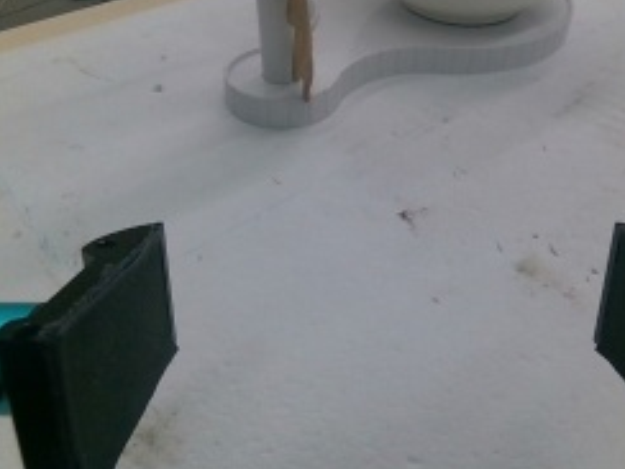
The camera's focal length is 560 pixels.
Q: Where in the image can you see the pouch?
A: can't see any pouch
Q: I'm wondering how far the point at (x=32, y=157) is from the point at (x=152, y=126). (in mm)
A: 54
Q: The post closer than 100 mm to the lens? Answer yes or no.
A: no
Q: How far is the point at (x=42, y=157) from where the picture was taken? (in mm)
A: 251
